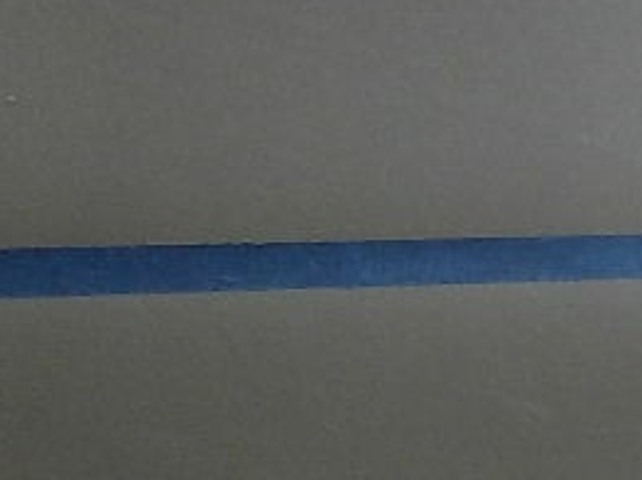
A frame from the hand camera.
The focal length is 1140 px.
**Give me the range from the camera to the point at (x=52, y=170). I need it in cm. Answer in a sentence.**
From the lens, the point at (x=52, y=170) is about 24.0 centimeters away.

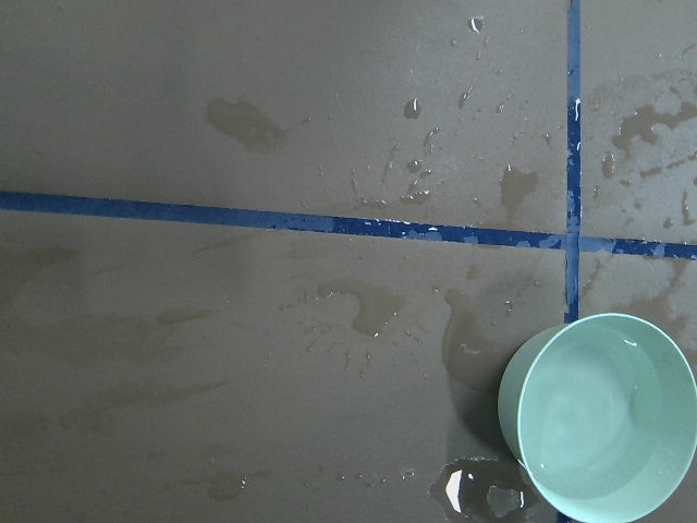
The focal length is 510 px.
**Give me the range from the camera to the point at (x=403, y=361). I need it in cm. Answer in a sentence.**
From the lens, the point at (x=403, y=361) is about 31.0 centimeters away.

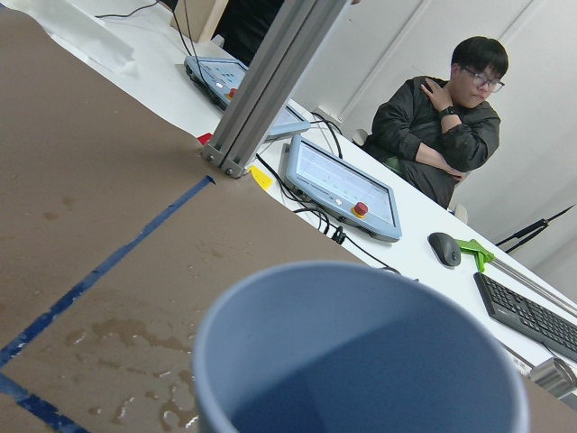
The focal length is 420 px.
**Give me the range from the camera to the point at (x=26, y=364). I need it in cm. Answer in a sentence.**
From the lens, the point at (x=26, y=364) is about 29.7 centimeters away.

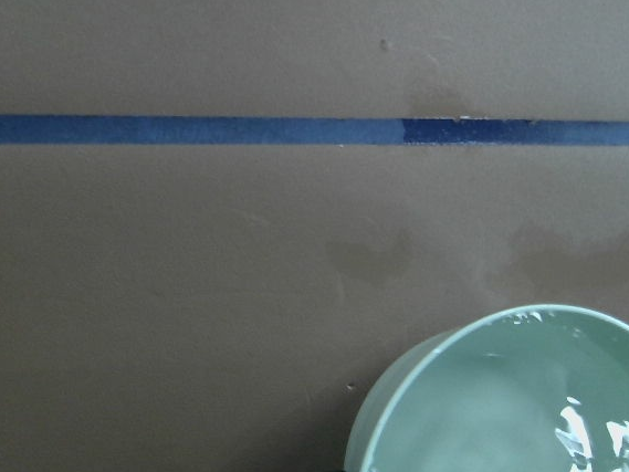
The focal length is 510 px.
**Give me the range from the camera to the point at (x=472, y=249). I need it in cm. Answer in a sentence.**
From the lens, the point at (x=472, y=249) is about 20.0 centimeters away.

